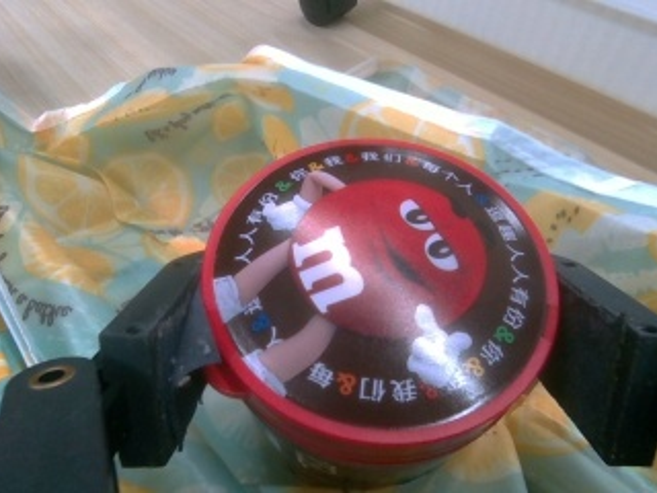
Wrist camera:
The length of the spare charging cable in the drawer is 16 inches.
So how far away from us is the red-lidded candy jar at (378, 294) in this picture? [centimetres] No need to be exact. Number only.

8

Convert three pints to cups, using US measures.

Three US pints equal six US cups.

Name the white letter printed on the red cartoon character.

A lowercase m

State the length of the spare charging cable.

The spare charging cable is 16 inches long.

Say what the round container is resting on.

A patterned cloth or plastic sheet

Compute the depth of pixel (74, 378) in camera coordinates. [centimetres] No need to be exact. Number only.

6

Depth estimate for pixel (612, 126), please. [centimetres] No need to be exact. Number only.

26

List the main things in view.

There is a red-lidded round candy container, a lemon-patterned sheet, black gripper jaws and a light wood-look surface.

